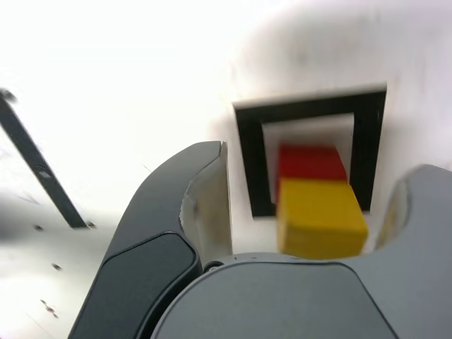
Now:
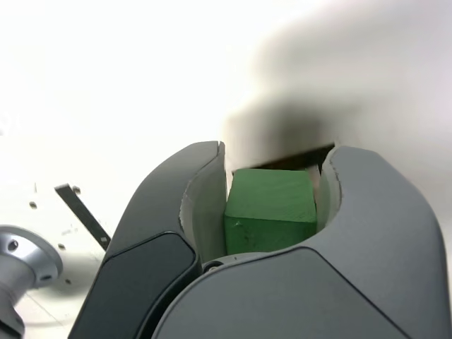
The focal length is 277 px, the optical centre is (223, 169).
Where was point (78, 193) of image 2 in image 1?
[12, 102]
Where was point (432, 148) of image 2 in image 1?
out of view
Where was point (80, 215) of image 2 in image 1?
[14, 137]
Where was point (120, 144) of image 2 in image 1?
[79, 31]
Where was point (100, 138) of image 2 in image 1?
[48, 16]
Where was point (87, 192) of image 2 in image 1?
[25, 103]
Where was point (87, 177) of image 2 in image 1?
[26, 79]
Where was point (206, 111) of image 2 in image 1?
out of view
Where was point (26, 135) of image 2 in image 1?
out of view
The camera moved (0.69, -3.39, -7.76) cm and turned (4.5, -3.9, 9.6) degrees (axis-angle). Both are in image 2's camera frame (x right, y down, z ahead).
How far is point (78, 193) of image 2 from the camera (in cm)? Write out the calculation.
Match in image 1: (12, 102)
Lens distortion: small
Without the rotation = (12, 102) rotated by (-4.5, 3.9, -9.6) degrees = (36, 159)
Disparity in x = 36 - 78 = -42 px
Pixels from centre = 36 - 223 = -187 px
Depth = (focal length * move right - pixels from centre * move ahead) / disparity = (277 * 0.69 - (-187) * (-7.76)) / (-42) = (191.13 - 1451.12) / (-42) = -1259.99 / (-42) = 30.0 cm
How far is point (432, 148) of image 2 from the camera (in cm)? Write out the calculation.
Match in image 1: out of view, so can't triangulate
Depth by eye ~ 24.0 cm
